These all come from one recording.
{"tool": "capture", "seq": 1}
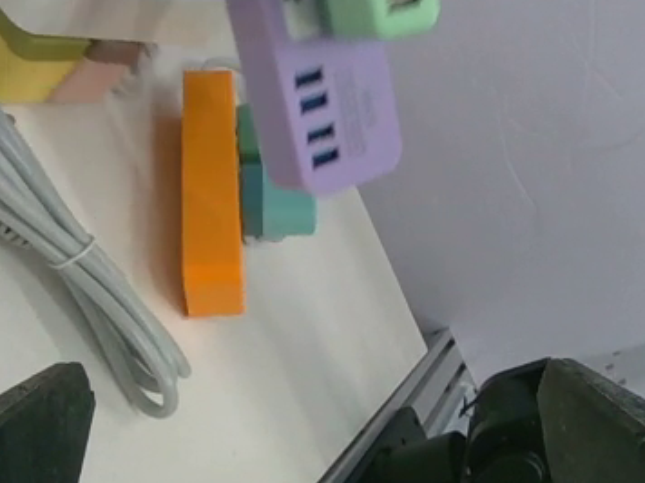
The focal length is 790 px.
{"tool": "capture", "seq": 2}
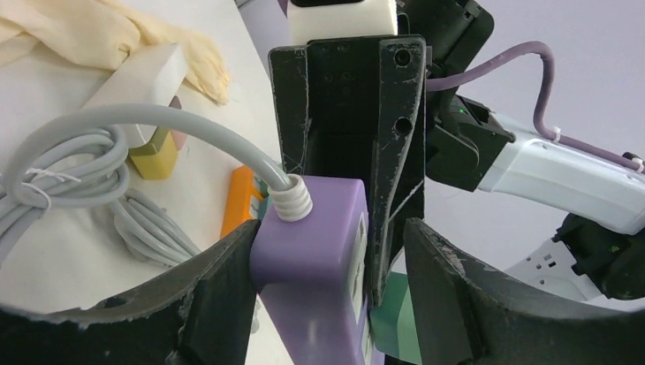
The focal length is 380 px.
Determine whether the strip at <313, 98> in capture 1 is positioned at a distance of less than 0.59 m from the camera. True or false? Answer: true
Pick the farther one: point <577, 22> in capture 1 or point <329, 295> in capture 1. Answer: Point <577, 22> in capture 1 is the more distant one.
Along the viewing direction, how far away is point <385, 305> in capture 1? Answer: 0.711 m or so.
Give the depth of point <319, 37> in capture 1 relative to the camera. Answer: Close to 0.290 m.
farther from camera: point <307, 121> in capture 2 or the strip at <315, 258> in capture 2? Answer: My answer is point <307, 121> in capture 2.
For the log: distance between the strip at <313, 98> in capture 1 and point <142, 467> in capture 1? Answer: Around 0.193 m.
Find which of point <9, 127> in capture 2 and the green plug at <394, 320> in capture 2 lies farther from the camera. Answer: Looks like point <9, 127> in capture 2.
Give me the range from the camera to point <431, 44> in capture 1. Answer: Maybe 0.799 m.
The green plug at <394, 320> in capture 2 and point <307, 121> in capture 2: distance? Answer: Around 0.103 m, point to point.
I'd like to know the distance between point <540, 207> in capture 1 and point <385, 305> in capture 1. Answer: approx 0.203 m
